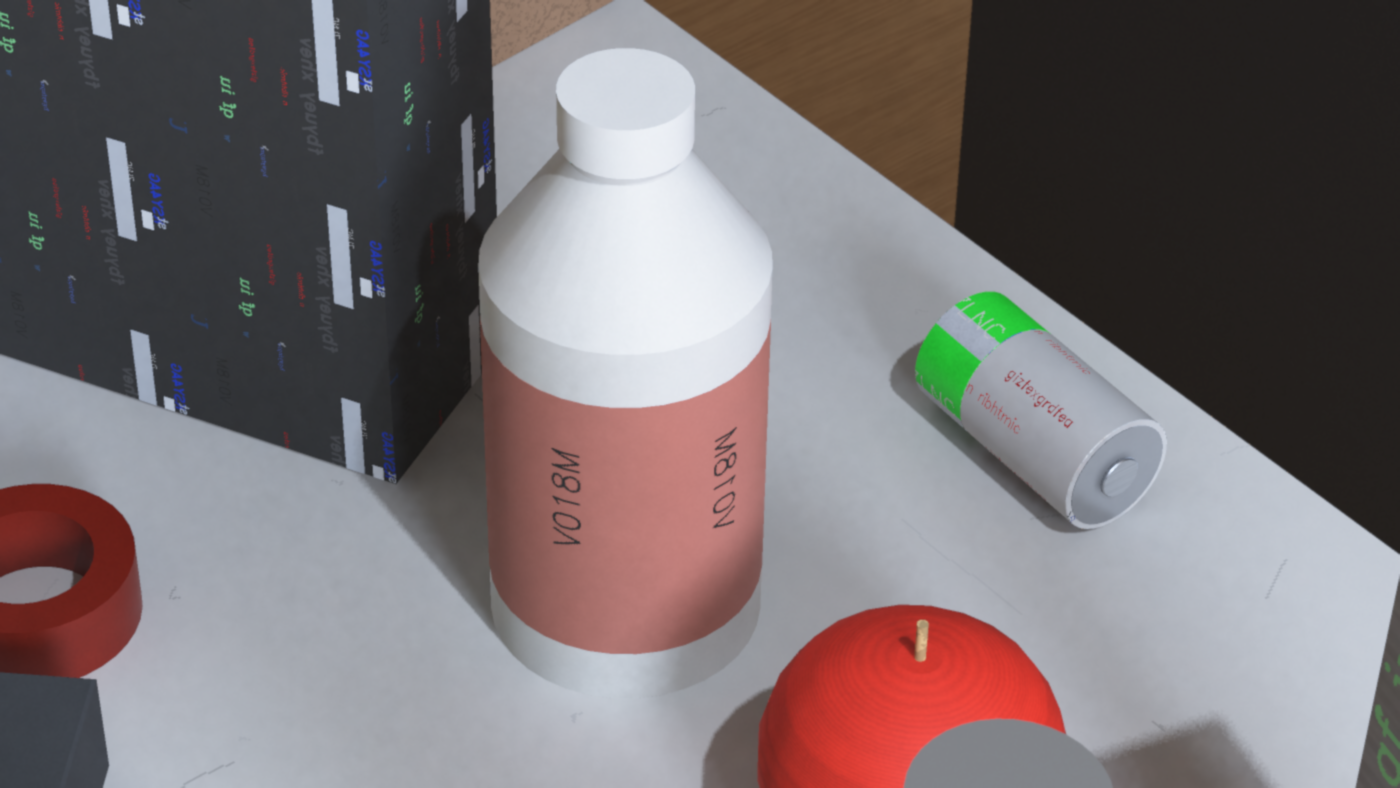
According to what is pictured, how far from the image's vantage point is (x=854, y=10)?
2.595 metres

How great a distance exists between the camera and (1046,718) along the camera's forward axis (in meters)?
0.741

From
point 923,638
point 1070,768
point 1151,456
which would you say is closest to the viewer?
point 1070,768

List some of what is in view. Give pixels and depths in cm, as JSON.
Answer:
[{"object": "battery", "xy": [1040, 409], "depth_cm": 84.9}]

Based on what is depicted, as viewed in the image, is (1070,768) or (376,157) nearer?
(1070,768)

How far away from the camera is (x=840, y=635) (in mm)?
748

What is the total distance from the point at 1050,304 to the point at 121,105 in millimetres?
260

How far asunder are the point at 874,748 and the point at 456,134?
20.4 cm

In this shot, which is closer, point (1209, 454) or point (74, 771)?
point (74, 771)

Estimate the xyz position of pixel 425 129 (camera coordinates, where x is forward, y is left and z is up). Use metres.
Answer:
(0.821, 0.066, 0.064)

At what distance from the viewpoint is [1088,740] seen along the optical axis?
0.806 metres

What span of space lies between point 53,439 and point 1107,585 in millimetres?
272

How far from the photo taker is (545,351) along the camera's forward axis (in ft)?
2.455

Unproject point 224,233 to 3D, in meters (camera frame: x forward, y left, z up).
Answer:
(0.837, 0.117, 0.039)

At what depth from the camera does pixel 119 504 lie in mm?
862

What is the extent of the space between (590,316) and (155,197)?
0.151 metres

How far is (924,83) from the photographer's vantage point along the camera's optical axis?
99.45 inches

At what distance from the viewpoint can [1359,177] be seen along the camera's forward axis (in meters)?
1.150
